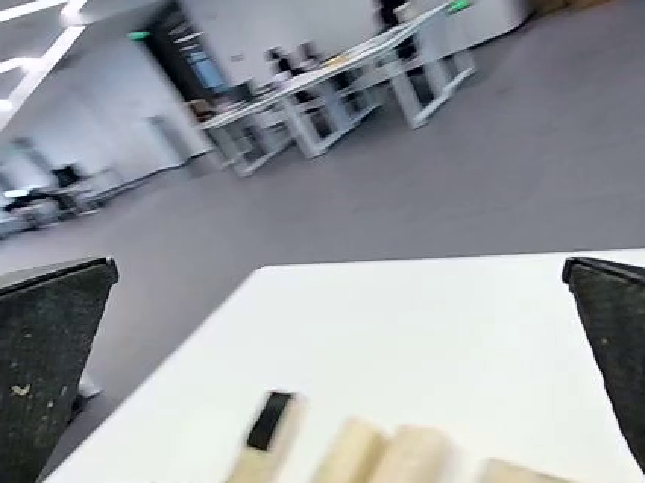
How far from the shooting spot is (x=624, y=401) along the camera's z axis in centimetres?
7.5

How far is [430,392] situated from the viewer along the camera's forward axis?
1.268ft

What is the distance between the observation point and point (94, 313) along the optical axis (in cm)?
9.3

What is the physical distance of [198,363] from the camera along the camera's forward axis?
2.077ft

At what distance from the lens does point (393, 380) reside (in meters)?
0.420

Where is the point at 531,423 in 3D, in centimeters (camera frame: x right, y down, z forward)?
(14.7, 12.7, 31.7)

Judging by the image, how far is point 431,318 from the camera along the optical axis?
46.4 cm

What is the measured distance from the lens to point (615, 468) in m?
0.265

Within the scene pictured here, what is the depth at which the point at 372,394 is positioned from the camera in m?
0.419

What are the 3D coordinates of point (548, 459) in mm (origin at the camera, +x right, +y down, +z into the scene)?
(146, 141, 291)

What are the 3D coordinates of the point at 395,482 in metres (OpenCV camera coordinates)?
(0.050, 0.163, 0.310)

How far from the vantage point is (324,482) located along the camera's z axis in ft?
1.119
